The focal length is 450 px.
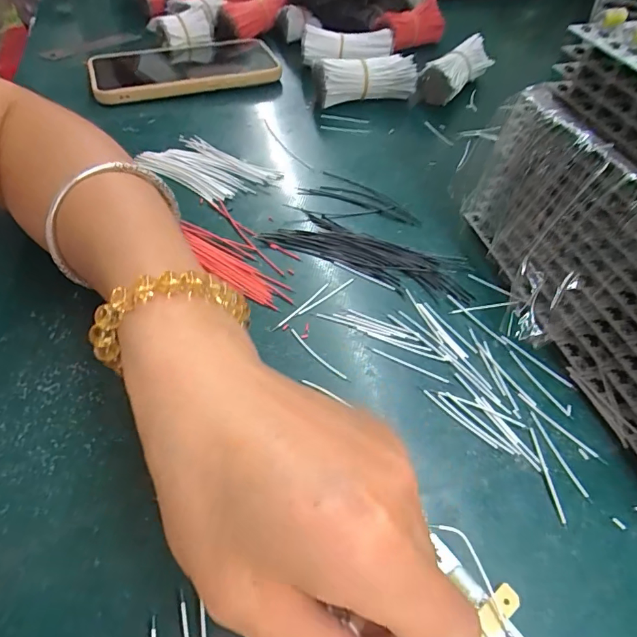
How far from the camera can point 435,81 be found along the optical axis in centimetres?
40.4

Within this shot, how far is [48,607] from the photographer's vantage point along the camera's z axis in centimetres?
15.9

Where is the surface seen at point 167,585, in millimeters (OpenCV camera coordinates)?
(-55, 97, 161)

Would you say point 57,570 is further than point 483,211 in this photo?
No

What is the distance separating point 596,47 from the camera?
23.6 centimetres

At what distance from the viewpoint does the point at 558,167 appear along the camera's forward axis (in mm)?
239

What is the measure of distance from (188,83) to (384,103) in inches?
6.97

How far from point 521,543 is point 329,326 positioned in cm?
13.2

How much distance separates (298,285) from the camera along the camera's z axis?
0.261m

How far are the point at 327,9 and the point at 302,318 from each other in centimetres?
38.1

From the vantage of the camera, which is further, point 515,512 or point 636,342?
point 636,342

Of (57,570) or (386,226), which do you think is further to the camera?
(386,226)

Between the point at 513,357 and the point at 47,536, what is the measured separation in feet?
0.745

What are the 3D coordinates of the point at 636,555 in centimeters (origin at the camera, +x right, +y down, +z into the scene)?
(12.7, 9.5, 17.8)

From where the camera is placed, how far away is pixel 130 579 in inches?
6.47

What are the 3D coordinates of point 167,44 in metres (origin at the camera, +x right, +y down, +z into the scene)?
(-0.150, -0.272, 0.442)

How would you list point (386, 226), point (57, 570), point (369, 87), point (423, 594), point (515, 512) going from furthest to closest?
1. point (369, 87)
2. point (386, 226)
3. point (515, 512)
4. point (57, 570)
5. point (423, 594)

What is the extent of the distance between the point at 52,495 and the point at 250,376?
0.109 m

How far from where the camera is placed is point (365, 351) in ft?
0.775

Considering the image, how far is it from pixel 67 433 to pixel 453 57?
0.435m

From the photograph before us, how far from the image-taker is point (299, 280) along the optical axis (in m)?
0.264

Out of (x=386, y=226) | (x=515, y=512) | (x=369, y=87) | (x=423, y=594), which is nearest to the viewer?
(x=423, y=594)

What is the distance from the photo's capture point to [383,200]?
1.048 feet
